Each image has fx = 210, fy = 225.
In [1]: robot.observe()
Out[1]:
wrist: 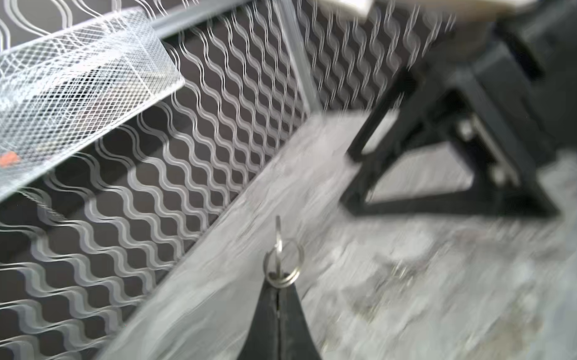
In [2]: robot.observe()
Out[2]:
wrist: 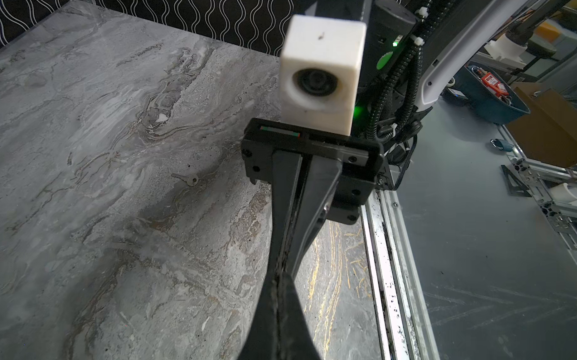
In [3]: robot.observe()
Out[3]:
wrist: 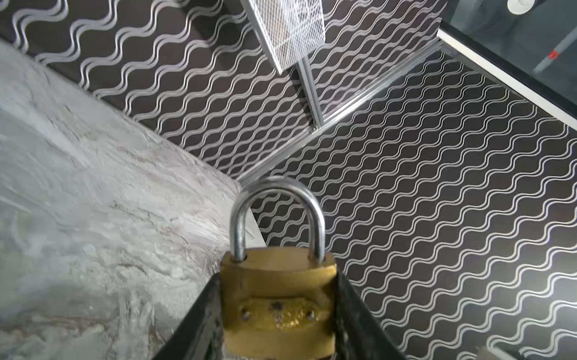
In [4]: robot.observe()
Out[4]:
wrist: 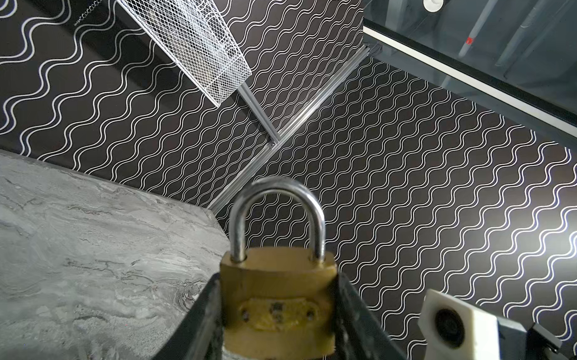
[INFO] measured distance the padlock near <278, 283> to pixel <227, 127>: 0.678 m.
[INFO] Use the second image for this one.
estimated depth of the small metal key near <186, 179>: 0.343 m.
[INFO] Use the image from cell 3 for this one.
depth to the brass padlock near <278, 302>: 0.079 m.
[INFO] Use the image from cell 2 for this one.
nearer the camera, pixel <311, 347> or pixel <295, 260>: Pixel <311, 347>.
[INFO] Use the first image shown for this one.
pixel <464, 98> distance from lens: 0.071 m.
